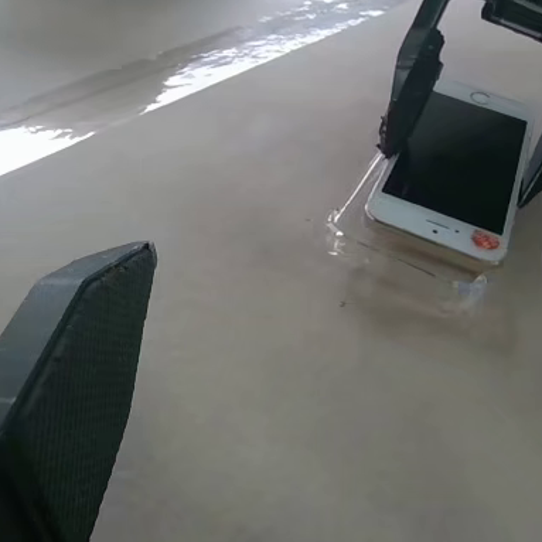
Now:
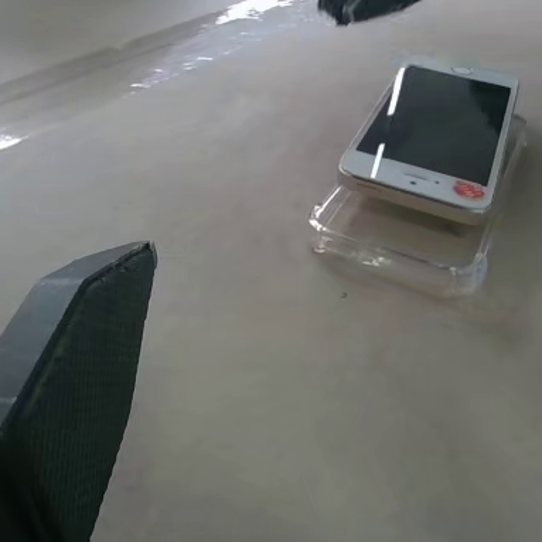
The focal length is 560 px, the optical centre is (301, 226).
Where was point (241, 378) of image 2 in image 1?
[252, 376]
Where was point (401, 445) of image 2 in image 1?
[390, 442]
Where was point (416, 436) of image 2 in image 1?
[404, 435]
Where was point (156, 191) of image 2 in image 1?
[183, 201]
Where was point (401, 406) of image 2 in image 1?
[392, 408]
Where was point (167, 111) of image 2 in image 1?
[195, 123]
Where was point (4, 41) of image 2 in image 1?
[47, 50]
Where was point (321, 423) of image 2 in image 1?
[321, 420]
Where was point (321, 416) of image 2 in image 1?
[321, 414]
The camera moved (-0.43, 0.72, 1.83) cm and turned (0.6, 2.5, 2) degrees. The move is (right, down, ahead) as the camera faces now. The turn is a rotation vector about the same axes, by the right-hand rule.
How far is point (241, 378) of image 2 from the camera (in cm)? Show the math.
Match in image 1: (252, 376)
Lens distortion: small
With the camera's turn undone = (252, 376) rotated by (-0.6, -2.5, -2) degrees = (233, 385)
Parallax in x = 233 - 241 = -8 px, too small to triangulate
Depth by eye ≈ 14.9 cm
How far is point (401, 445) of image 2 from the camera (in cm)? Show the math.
Match in image 1: (390, 442)
Lens distortion: small
With the camera's turn undone = (390, 442) rotated by (-0.6, -2.5, -2) degrees = (373, 445)
Parallax in x = 373 - 401 = -28 px
Pixels from centre = 373 - 301 = 72 px
Depth = (focal length * move right - pixels from centre * move ahead) / parallax = (560 * (-0.43) - 72 * 1.83) / (-28) = (-240.8 - 131.76) / (-28) = -372.56 / (-28) = 13.3 cm
